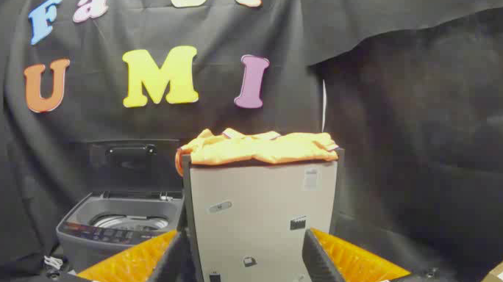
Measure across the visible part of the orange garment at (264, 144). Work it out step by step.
Actual size ≈ 36.3 cm
Edges: (176, 154), (331, 138)
Size in the image = √((331 − 176)² + (154 − 138)²) = 156 px
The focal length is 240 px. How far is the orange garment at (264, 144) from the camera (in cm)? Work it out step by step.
Depth = focal length × actual size ÷ size in the image = 240 × 36.3 ÷ 156 = 55.8 cm
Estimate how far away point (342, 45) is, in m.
0.801
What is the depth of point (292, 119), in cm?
114.5
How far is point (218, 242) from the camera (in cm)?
52.5
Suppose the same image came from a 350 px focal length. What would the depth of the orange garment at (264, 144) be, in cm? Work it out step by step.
Depth = focal length × actual size ÷ size in the image = 350 × 36.3 ÷ 156 = 81.4 cm
